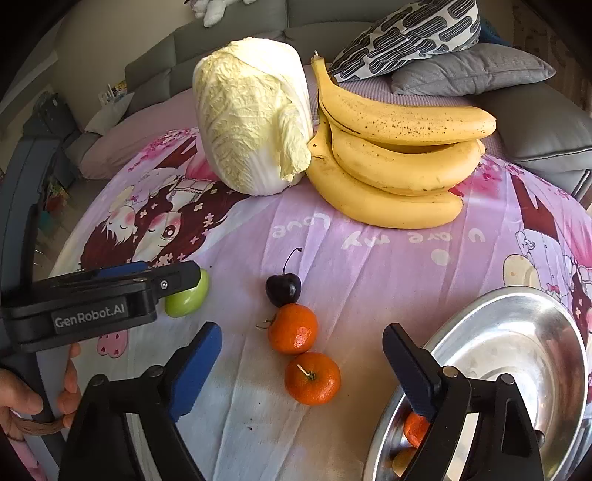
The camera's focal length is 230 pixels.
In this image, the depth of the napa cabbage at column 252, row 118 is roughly one hundred forty-three millimetres.
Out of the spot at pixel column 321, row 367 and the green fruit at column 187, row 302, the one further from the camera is the green fruit at column 187, row 302.
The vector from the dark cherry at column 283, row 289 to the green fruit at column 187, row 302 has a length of eighty-six millimetres.
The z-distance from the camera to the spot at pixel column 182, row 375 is seventy-one millimetres.
